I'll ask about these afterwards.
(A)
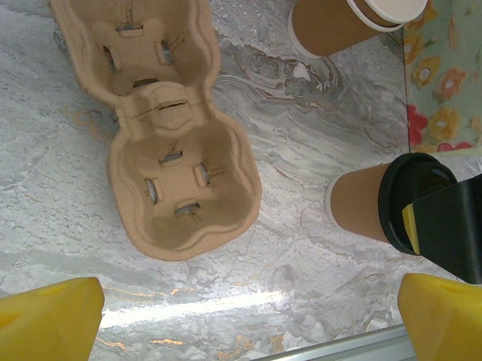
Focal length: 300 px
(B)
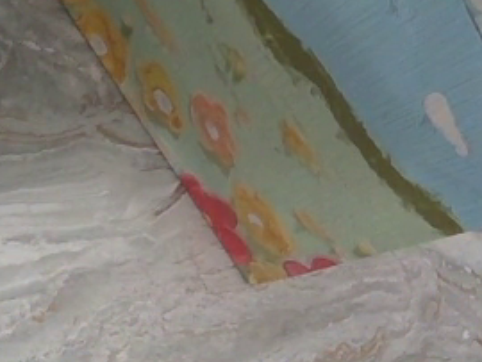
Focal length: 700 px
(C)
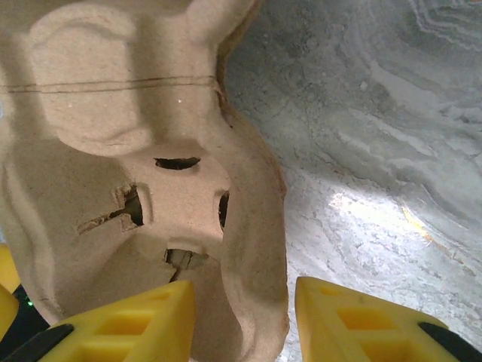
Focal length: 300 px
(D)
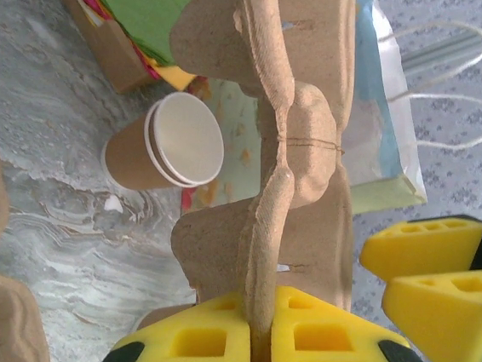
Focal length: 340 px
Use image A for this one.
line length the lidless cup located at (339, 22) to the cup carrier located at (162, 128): 17.6 cm
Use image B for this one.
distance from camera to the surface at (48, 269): 31.1 cm
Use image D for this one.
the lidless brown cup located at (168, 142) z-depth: 37.9 cm
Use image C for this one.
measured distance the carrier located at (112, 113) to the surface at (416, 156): 10.3 cm
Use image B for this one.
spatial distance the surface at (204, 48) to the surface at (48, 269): 11.9 cm
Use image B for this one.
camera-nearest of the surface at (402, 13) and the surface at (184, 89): The surface at (402, 13)
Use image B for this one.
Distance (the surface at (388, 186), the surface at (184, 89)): 10.7 cm
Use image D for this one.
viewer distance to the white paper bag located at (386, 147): 28.1 cm
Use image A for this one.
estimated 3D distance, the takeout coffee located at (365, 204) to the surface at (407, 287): 17.4 cm
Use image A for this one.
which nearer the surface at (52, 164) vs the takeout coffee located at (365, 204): The surface at (52, 164)
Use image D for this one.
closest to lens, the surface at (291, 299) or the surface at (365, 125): The surface at (291, 299)
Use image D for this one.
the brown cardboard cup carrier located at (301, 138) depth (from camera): 9.7 cm
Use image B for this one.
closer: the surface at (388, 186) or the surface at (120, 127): The surface at (388, 186)
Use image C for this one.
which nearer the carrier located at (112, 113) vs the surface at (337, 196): The carrier located at (112, 113)
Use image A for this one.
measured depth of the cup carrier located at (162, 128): 20.5 cm
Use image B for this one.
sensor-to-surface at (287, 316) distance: 36.6 cm
